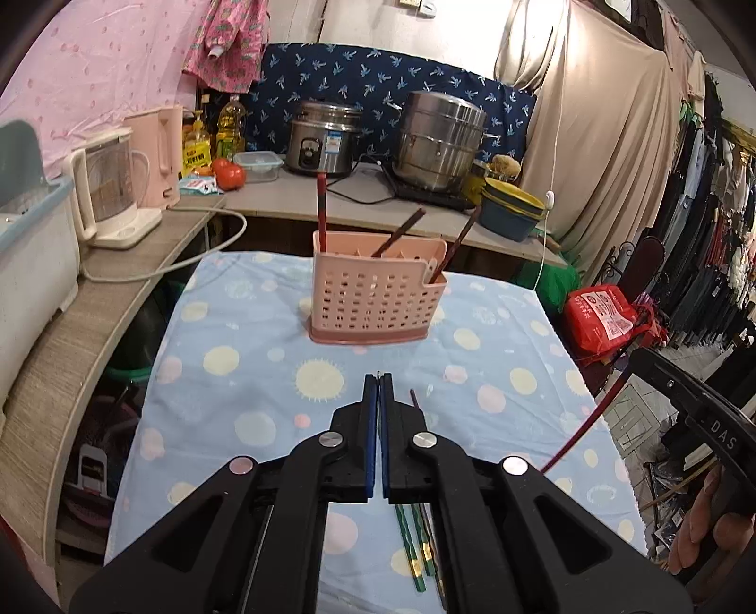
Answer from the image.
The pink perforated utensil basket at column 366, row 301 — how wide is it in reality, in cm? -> 18.1 cm
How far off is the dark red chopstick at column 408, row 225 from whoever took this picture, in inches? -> Looks like 11.7 in.
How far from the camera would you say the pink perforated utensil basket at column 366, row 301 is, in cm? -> Estimated at 38.0 cm.
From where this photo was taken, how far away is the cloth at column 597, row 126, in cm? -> 81.1 cm from the camera.
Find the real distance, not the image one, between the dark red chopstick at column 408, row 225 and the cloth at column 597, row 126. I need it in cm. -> roughly 126.8 cm
